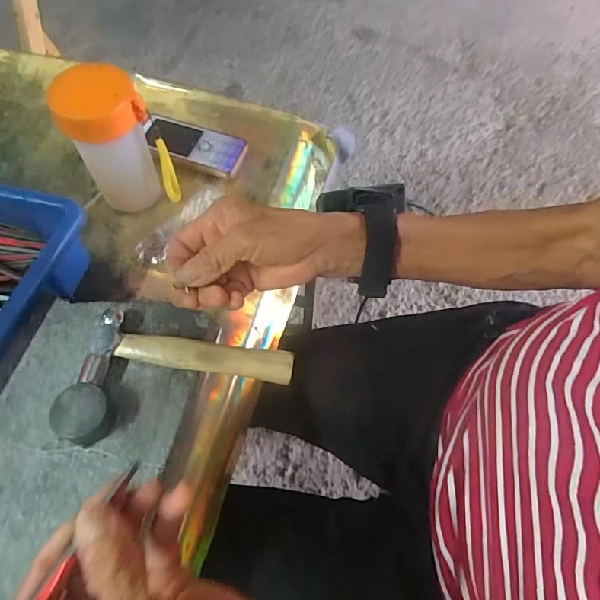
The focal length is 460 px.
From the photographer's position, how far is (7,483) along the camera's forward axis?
0.988 feet

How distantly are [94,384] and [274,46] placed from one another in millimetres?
1588

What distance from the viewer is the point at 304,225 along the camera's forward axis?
1.006 feet

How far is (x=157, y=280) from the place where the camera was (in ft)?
1.484

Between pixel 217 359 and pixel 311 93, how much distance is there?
1275 millimetres

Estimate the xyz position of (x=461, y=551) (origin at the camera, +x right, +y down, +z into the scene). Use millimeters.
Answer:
(101, 158, 286)

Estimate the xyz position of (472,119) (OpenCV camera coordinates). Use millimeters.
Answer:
(526, -549, 1393)

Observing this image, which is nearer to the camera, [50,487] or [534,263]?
[50,487]

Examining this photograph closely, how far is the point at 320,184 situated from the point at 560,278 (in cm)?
29.5

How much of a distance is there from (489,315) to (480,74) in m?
1.393

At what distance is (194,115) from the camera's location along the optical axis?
1.845 feet

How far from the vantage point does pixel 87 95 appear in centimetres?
38.3

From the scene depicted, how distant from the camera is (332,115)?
1.366 metres

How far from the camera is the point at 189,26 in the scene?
57.89 inches

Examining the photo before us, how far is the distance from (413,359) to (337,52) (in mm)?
1420

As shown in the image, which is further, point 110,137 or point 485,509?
point 110,137

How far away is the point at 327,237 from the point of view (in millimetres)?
313

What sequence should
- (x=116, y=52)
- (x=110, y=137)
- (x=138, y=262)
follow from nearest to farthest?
(x=110, y=137)
(x=138, y=262)
(x=116, y=52)

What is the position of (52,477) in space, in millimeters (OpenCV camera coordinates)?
(-165, 118, 305)

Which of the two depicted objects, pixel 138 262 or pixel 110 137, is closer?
pixel 110 137

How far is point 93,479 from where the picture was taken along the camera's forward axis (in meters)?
0.304

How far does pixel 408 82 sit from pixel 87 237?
132.8cm

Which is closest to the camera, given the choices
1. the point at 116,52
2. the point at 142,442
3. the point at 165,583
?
the point at 165,583
